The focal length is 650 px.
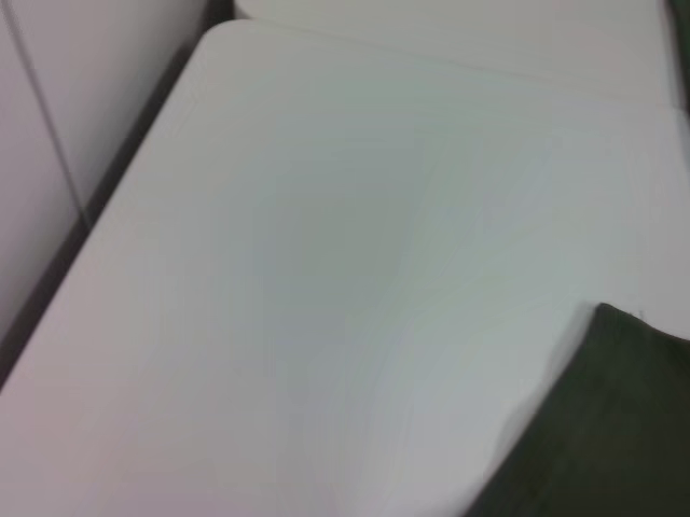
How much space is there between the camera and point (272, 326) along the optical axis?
0.278 m

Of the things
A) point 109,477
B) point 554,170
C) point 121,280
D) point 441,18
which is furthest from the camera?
point 441,18

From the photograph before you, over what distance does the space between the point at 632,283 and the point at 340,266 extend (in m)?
0.136

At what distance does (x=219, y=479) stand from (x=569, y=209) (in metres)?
0.213

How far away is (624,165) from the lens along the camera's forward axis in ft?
1.167

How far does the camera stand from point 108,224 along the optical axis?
11.94 inches

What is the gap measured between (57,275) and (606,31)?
0.363 meters

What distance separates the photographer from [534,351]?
0.924 feet

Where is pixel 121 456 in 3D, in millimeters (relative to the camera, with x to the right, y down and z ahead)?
(-79, 70, 241)

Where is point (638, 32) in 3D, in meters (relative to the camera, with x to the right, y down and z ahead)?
(0.194, -0.149, 0.429)

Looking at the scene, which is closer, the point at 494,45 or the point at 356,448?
the point at 356,448

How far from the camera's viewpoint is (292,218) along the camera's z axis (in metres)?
0.315

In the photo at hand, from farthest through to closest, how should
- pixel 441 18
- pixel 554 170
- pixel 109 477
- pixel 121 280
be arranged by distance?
1. pixel 441 18
2. pixel 554 170
3. pixel 121 280
4. pixel 109 477

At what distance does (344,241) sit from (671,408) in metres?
0.155

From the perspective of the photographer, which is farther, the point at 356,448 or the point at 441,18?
the point at 441,18

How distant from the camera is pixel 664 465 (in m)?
0.258

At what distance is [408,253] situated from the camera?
308 millimetres

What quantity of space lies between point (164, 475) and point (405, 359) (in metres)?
0.104

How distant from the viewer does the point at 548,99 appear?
0.384 metres

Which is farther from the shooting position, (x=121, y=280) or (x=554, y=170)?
(x=554, y=170)

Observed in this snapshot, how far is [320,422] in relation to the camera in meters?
0.255

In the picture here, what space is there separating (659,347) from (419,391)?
11.0 cm

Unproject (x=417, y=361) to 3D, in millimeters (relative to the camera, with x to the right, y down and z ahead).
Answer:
(33, 41, 274)
